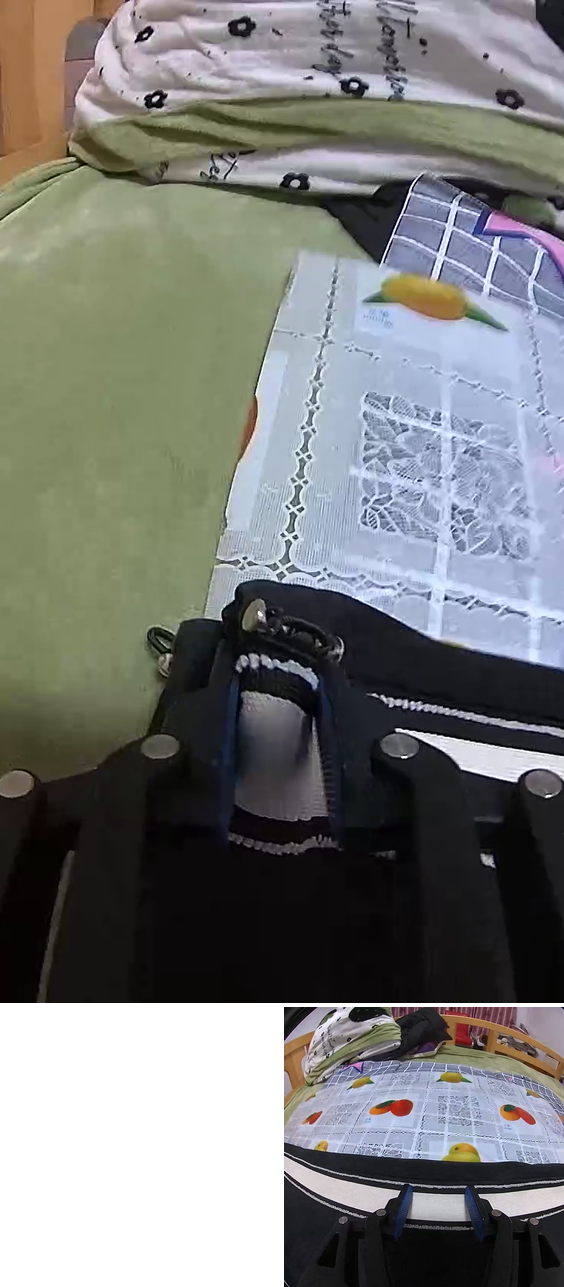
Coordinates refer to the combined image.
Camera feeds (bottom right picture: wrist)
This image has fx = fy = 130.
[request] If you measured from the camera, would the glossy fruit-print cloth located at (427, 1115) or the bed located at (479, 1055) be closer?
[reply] The glossy fruit-print cloth
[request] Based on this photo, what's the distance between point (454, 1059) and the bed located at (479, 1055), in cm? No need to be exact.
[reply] 21 cm
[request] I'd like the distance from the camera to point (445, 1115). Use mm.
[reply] 214 mm
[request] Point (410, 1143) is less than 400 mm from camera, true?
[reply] Yes
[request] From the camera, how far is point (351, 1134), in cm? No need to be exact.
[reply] 20 cm
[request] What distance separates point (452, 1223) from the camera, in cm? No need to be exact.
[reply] 10 cm
